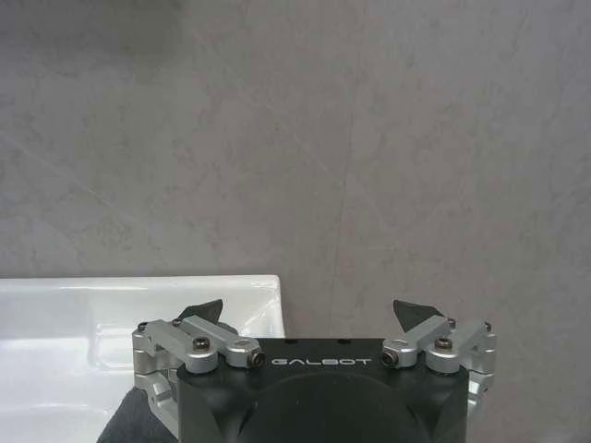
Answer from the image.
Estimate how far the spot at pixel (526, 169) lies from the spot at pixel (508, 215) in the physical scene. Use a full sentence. Going straight from the spot at pixel (508, 215) to the spot at pixel (526, 169) covers 6.7 cm.
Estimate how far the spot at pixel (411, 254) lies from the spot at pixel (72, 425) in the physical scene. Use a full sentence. Going straight from the spot at pixel (72, 425) to the spot at pixel (411, 254) covers 44.2 cm.
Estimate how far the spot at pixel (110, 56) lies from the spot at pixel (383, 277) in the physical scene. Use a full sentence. Going straight from the spot at pixel (383, 277) to the spot at pixel (110, 56) covers 42.6 cm.
